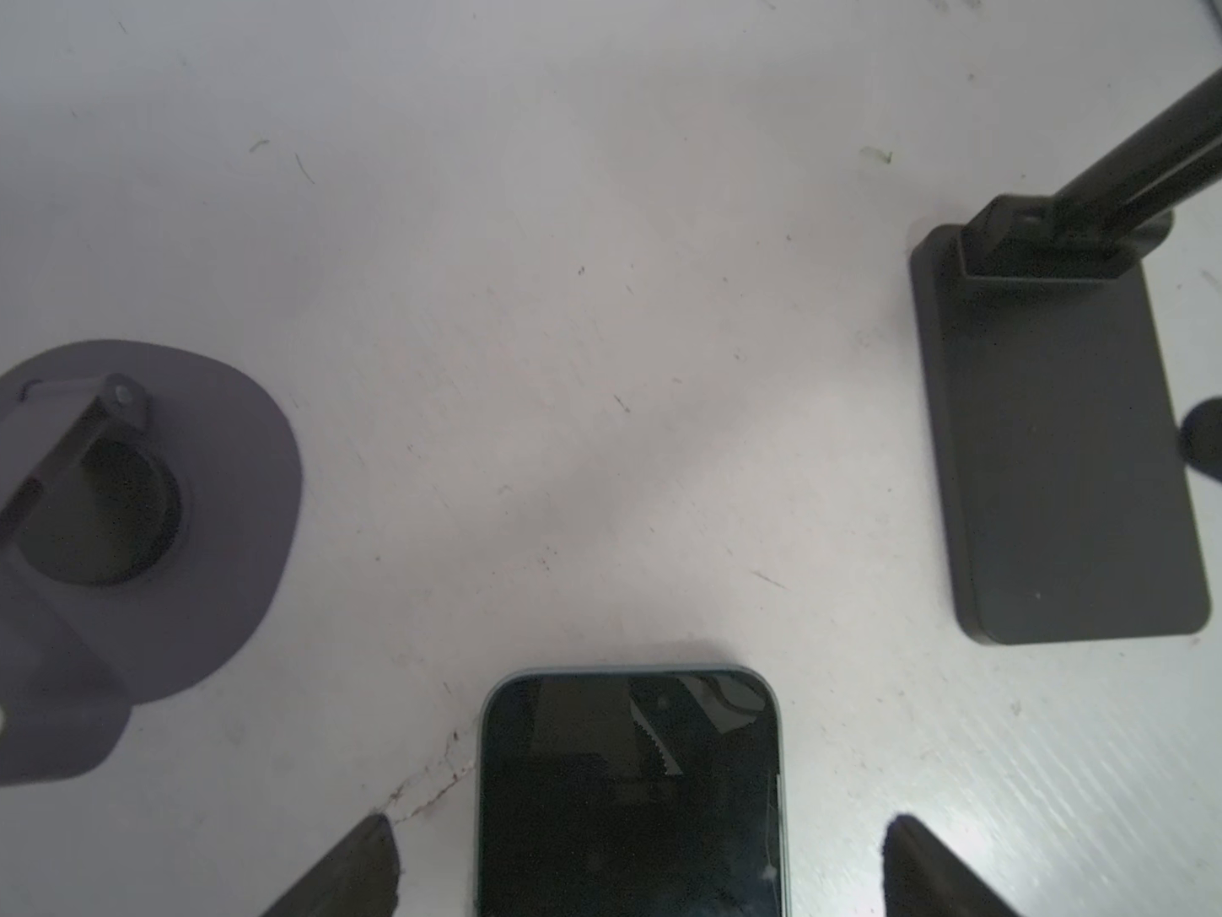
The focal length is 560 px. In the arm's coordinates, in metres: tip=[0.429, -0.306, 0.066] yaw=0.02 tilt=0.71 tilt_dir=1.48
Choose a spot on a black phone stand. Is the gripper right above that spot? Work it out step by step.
Black phone stand: pixel (1053, 441)
Going straight down, the gripper lands at: (597, 775)
Error right in the image ≈ 0.132 m
Error up in the image ≈ 0.081 m
Image right, in the arm's axes = (cos(yaw), sin(yaw)) = (cos(0.02), sin(0.02)) = (1.000, 0.020)
Image up, in the arm's axes = (-sin(yaw), cos(yaw)) = (-0.020, 1.000)
Move = error right × image right + error up × image up = 0.132 × (1.000, 0.020) + 0.081 × (-0.020, 1.000) = (0.130, 0.084) m
Goal = tip + move = (0.429, -0.306) + (0.130, 0.084) = (0.559, -0.222) m
Distance to move = √(0.130² + 0.084²) = 0.155 m
Lined up (within 0.02 m)? 0.155 ≥ 0.02, so no
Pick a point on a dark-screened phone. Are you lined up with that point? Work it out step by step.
Dark-screened phone: pixel (630, 826)
Going straight down, the gripper lands at: (597, 775)
Error right in the image ≈ 0.008 m
Error up in the image ≈ -0.011 m
Image right, in the arm's axes = (cos(yaw), sin(yaw)) = (cos(0.02), sin(0.02)) = (1.000, 0.020)
Image up, in the arm's axes = (-sin(yaw), cos(yaw)) = (-0.020, 1.000)
Move = error right × image right + error up × image up = 0.008 × (1.000, 0.020) + (-0.011) × (-0.020, 1.000) = (0.008, -0.011) m
Goal = tip + move = (0.429, -0.306) + (0.008, -0.011) = (0.437, -0.317) m
Distance to move = √(0.008² + (-0.011)²) = 0.014 m
Lined up (within 0.02 m)? 0.014 < 0.02, so yes
